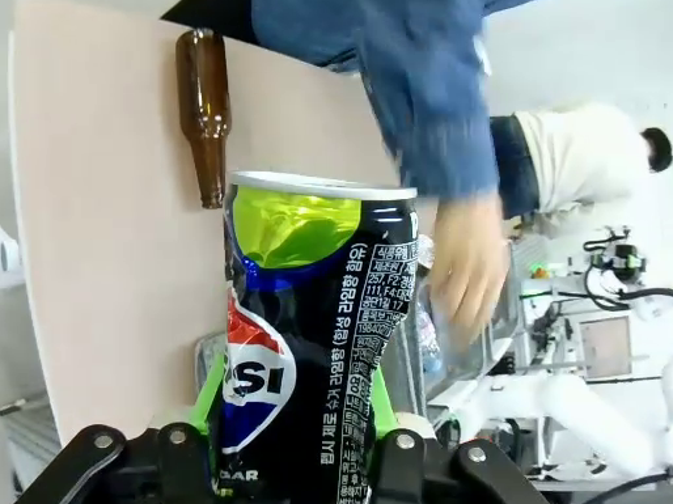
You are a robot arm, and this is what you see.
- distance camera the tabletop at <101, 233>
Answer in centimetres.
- about 42.5 cm
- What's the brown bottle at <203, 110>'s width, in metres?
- about 0.055 m
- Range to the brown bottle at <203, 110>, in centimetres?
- about 48.2 cm
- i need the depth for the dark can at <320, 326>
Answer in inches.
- about 4.4 in
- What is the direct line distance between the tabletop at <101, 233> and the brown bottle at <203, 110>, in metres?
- about 0.174 m
